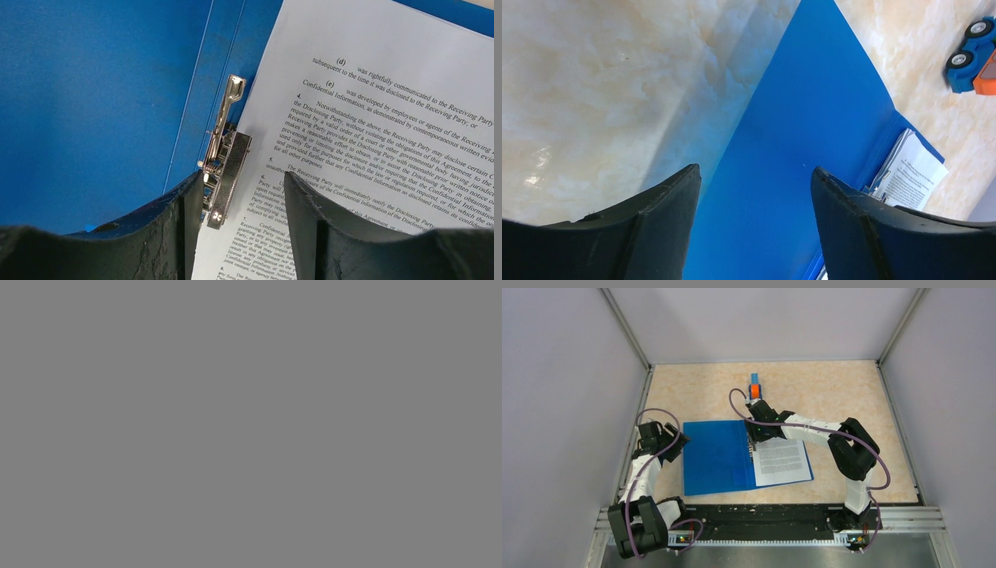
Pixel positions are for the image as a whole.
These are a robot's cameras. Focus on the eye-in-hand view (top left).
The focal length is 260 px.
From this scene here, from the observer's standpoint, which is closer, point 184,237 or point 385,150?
point 184,237

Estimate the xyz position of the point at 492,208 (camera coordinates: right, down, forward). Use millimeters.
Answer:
(152, 43, 157)

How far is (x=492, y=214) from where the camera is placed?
15.8 centimetres

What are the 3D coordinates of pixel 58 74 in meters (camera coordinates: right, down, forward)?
(-0.139, -0.048, 0.192)

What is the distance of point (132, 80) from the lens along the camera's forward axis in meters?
0.18

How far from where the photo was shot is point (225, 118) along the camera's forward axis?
16.3 cm

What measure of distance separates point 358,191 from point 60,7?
0.23 metres

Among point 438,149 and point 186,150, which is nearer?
point 438,149

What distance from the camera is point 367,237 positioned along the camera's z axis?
6.0 cm

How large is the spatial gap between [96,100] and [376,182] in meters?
0.20

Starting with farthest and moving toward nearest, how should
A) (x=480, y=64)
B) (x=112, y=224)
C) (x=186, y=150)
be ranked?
(x=186, y=150), (x=480, y=64), (x=112, y=224)

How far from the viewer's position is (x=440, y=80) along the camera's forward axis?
143mm

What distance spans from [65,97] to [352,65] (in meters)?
0.20

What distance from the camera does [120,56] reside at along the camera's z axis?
178 mm

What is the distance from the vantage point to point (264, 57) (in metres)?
0.16

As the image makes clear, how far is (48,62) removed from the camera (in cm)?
19.0

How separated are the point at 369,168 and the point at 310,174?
0.04 metres
